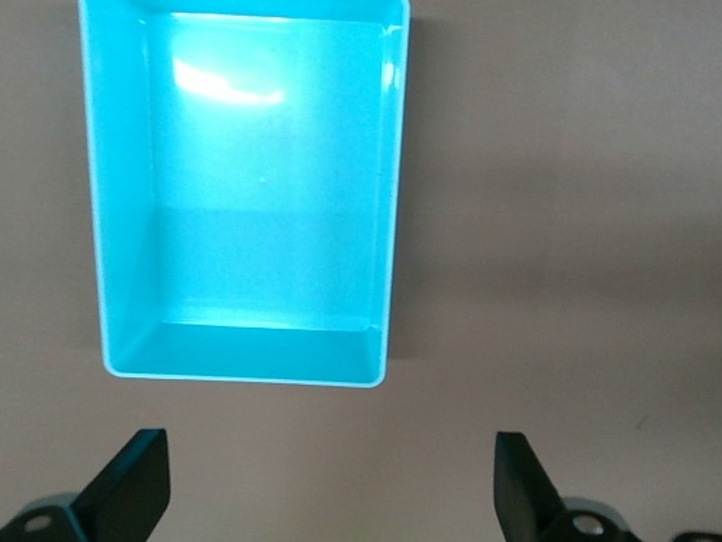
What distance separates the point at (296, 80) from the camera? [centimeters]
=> That's 50.9 centimeters.
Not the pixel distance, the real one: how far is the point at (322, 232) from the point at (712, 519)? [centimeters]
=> Close to 56.8 centimeters.
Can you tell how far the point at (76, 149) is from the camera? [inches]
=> I'd say 20.7 inches.
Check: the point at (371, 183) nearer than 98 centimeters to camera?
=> Yes.
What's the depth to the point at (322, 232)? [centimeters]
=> 55.1 centimeters, roughly.
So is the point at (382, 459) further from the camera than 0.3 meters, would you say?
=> Yes.
